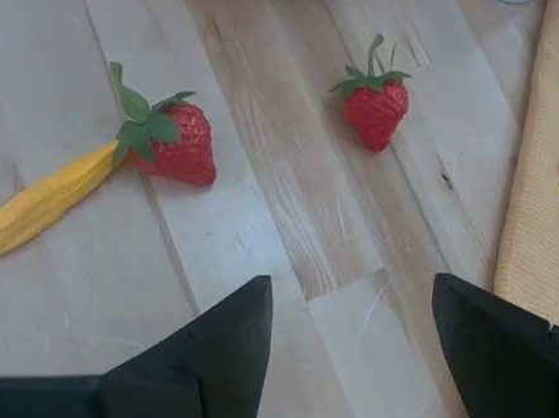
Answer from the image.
Question: Would you say the claw sits to the left of the strawberry at (173,142)?
[A] Yes [B] No
Answer: B

Question: If the goal is to widen the gap to the strawberry at (173,142), should the gripper travel up or down in the image?
[A] down [B] up
Answer: A

